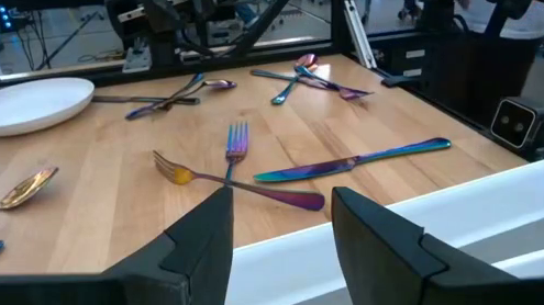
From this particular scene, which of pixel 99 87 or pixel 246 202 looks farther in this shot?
pixel 99 87

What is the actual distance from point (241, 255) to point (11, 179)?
1.074 ft

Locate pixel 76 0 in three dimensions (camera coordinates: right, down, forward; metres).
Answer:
(-0.609, -0.473, 1.059)

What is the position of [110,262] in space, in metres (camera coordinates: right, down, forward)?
(-0.129, 0.088, 0.280)

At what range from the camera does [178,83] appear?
2.103 feet

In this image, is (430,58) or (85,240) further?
(430,58)

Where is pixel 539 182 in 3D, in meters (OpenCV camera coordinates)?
(0.209, 0.024, 0.287)

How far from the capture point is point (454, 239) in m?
0.278

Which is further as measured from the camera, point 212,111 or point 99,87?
point 99,87

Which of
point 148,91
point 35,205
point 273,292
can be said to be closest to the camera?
point 273,292

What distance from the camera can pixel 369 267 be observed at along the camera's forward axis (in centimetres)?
8.2

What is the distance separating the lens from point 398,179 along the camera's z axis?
14.17 inches

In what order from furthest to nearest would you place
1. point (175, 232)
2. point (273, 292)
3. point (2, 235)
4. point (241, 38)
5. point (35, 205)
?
point (241, 38) → point (35, 205) → point (2, 235) → point (273, 292) → point (175, 232)

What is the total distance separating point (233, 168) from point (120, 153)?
0.496 ft

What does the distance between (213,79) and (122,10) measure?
0.214m

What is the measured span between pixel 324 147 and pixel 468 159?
152mm

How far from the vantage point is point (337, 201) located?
100mm

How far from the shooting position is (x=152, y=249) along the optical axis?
0.216 ft

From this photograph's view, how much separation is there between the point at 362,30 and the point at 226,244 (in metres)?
0.670

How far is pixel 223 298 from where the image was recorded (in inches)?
3.42

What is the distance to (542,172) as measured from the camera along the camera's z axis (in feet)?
0.929

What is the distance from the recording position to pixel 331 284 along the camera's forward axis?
24.5cm

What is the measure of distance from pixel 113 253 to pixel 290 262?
0.503 ft
